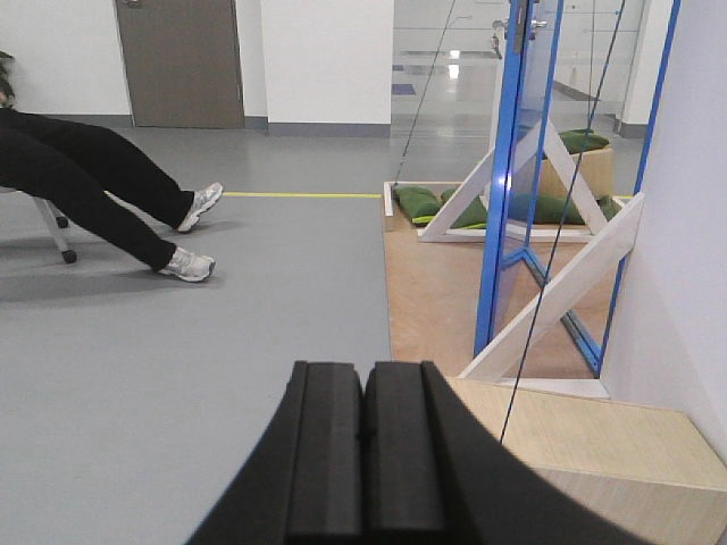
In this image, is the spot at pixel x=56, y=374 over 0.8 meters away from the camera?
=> Yes.
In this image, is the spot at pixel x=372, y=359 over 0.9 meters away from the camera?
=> Yes.
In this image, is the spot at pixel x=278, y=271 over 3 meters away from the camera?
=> No.
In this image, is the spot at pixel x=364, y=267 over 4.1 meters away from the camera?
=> No.
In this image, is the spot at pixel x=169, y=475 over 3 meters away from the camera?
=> No.
